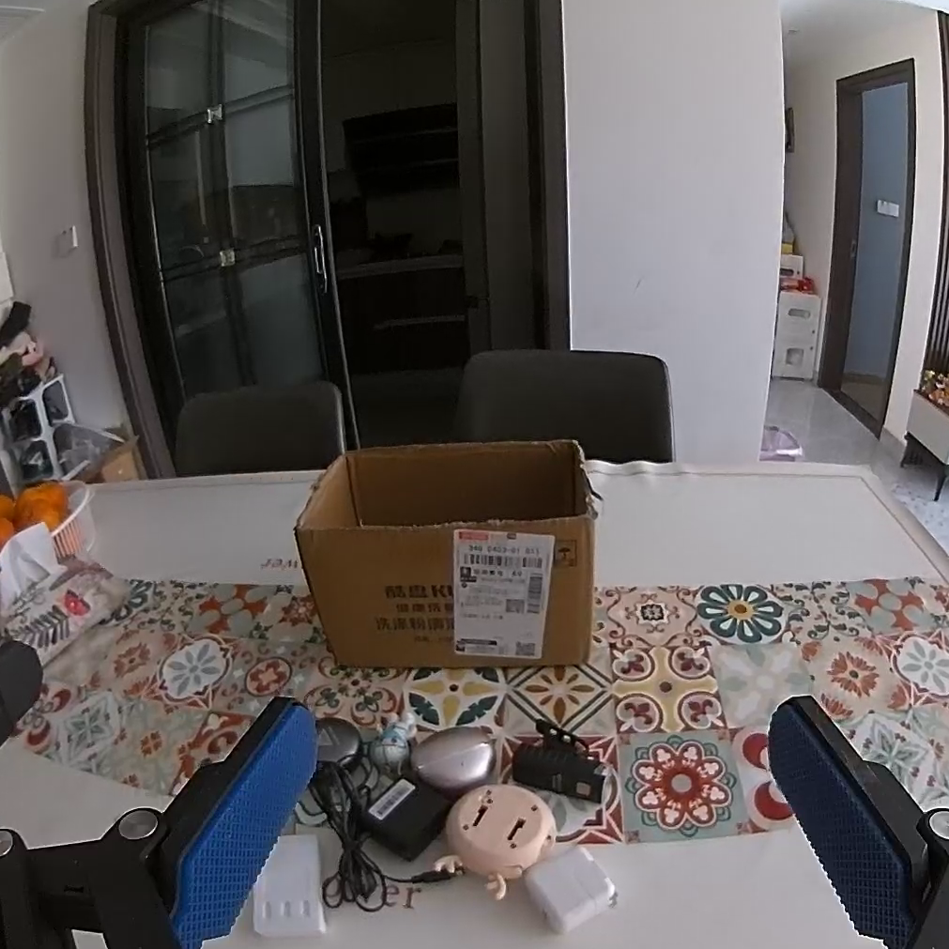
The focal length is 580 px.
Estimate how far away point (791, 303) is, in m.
3.372
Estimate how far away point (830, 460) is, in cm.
259.7
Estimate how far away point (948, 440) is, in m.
2.105
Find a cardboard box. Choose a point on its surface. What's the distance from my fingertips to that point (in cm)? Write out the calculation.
Where the fingertips would meet: pixel (546, 700), depth ≈ 12.9 cm
Cardboard box: pixel (450, 580), depth ≈ 45.3 cm
Forward = object depth - fingertip depth = 45.3 - 12.9 = 32.4 cm
Right of the fingertips ≈ -7.3 cm
Down from the fingertips ≈ -0.5 cm
Distance = √(forward² + right² + down²) = √(32.4² + (-7.3)² + (-0.5)²) = 33.2 cm
